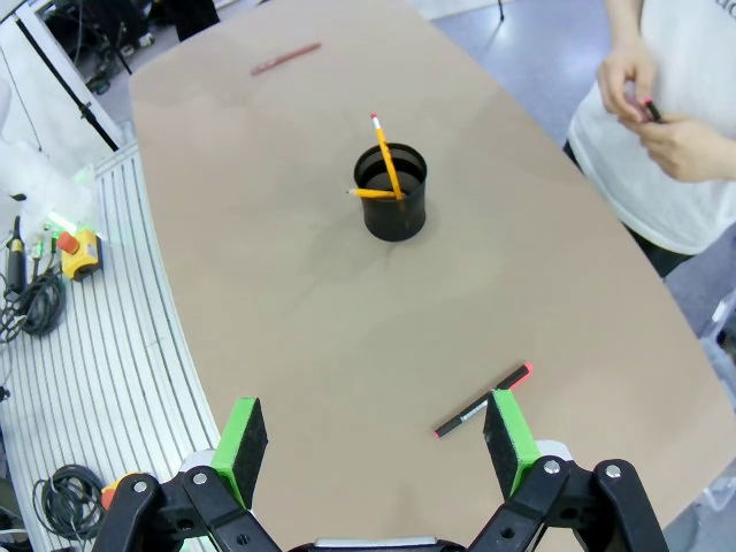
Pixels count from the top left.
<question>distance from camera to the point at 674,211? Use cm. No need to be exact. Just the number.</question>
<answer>55</answer>
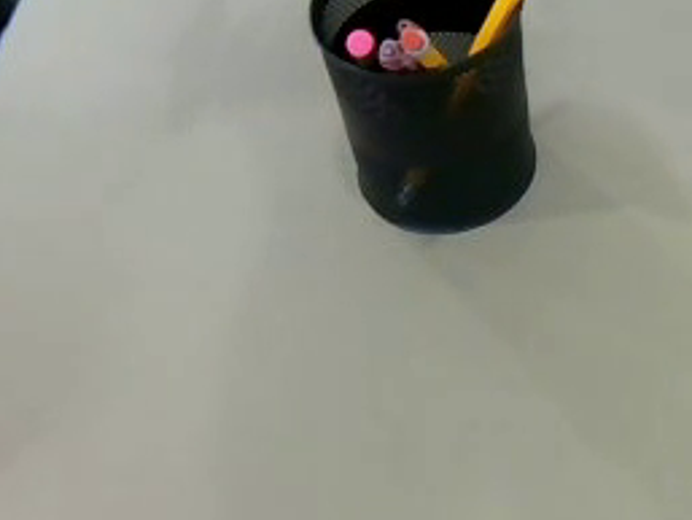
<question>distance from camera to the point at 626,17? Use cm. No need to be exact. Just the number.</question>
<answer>48</answer>
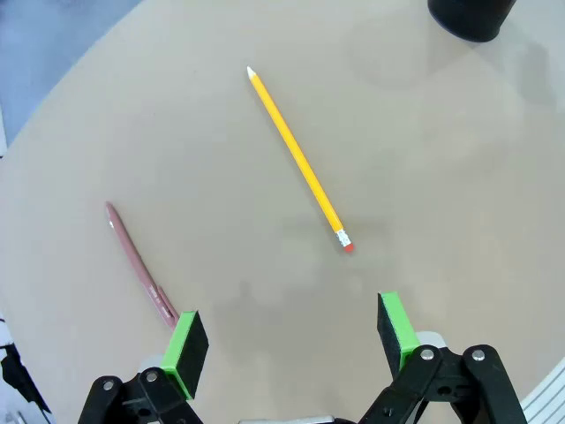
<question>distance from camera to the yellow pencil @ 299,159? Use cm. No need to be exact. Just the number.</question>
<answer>25</answer>
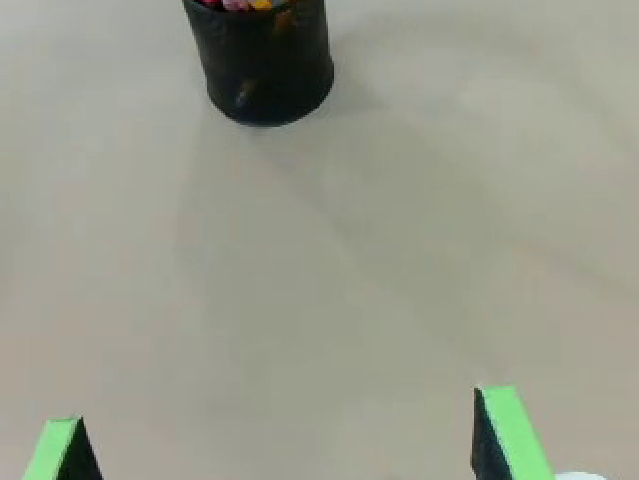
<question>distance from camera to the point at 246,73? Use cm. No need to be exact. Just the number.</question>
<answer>38</answer>
